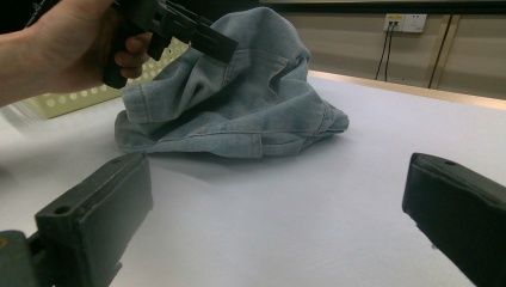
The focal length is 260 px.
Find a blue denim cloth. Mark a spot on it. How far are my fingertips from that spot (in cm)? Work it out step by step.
Where the fingertips would meet: pixel (273, 158), depth ≈ 11.2 cm
Blue denim cloth: pixel (239, 109), depth ≈ 26.2 cm
Ahead = object depth − fingertip depth = 26.2 − 11.2 = 15.0 cm
Right of the fingertips ≈ -2.2 cm
Down from the fingertips ≈ -4.1 cm
Total distance = √(ahead² + right² + down²) = √(15.0² + (-2.2)² + (-4.1)²) = 15.7 cm
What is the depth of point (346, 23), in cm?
137.8
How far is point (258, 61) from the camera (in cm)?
25.8
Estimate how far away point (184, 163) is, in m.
0.262
